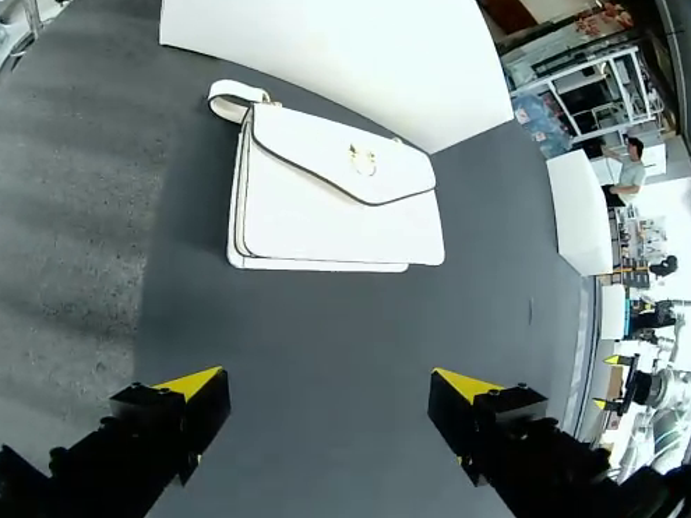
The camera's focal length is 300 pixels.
What is the range offset of the bag at (335,191) behind the spot at pixel (119,404)? I need it in mm. Leave out the unit.
172
Do you think the spot at pixel (531,366) or the spot at pixel (162,204) is closer to the camera?
spot at pixel (162,204)
dist the spot at pixel (119,404) to the bag at (335,191)? I need it in mm. Leave out the unit.
203
Quick one: depth of the spot at pixel (479,228)? I need it in mm. Leave out the unit.
450
